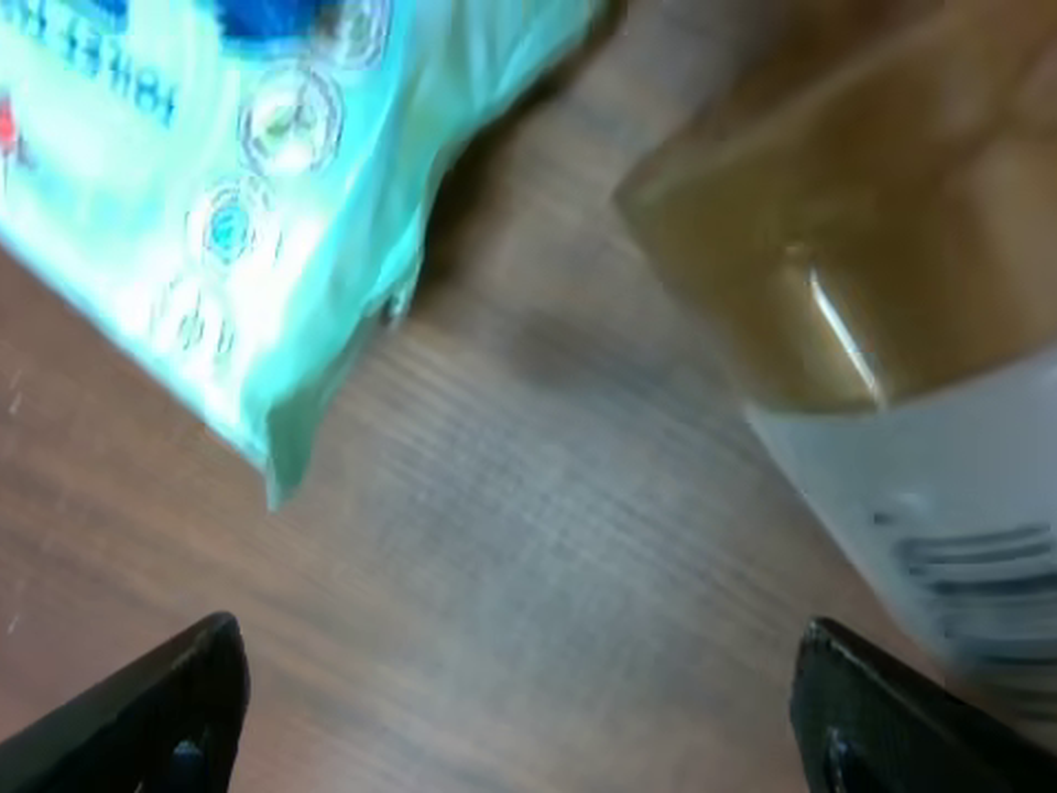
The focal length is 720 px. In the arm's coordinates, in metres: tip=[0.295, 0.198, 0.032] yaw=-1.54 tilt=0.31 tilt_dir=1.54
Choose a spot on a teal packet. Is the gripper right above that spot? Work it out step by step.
Teal packet: pixel (197, 150)
Where the gripper would land: (584, 502)
Offset right in the picture ≈ -0.049 m
Offset up in the picture ≈ 0.062 m
Picture right, in the arm's axes = (cos(yaw), sin(yaw)) = (cos(-1.54), sin(-1.54)) = (0.031, -1.000)
Picture up, in the arm's axes = (-sin(yaw), cos(yaw)) = (1.000, 0.031)
Move = offset right × picture right + offset up × picture up = -0.049 × (0.031, -1.000) + 0.062 × (1.000, 0.031) = (0.060, 0.051) m
New position = tip + move = (0.295, 0.198) + (0.060, 0.051) = (0.355, 0.249) m
Length of the move = √(0.060² + 0.051²) = 0.079 m
Lined up (within 0.02 m)? 0.079 ≥ 0.02, so no
